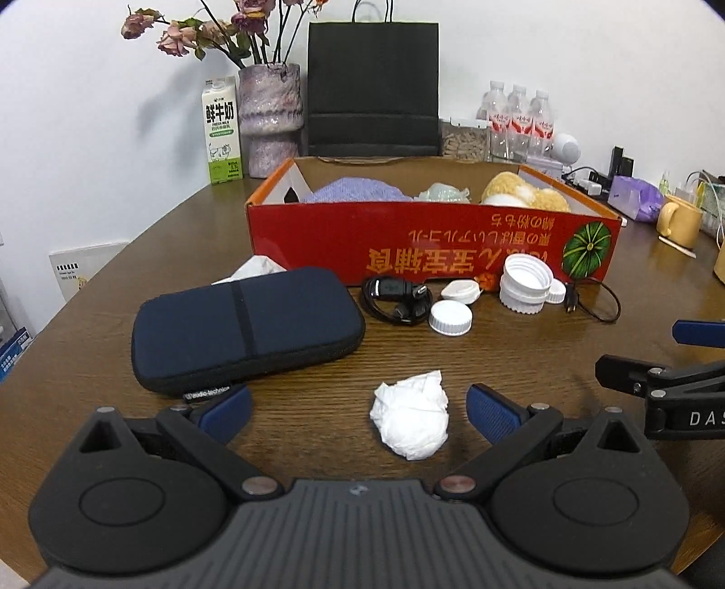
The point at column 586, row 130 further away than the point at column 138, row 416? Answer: Yes
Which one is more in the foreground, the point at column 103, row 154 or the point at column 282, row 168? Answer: The point at column 282, row 168
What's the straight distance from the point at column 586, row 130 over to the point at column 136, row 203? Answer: 125.3 centimeters
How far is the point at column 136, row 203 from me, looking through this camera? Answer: 77.2 centimeters
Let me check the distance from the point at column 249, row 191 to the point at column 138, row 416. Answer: 49.5 centimeters
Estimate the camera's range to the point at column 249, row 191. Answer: 57.0 centimeters
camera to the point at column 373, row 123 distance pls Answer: 59.8 centimeters
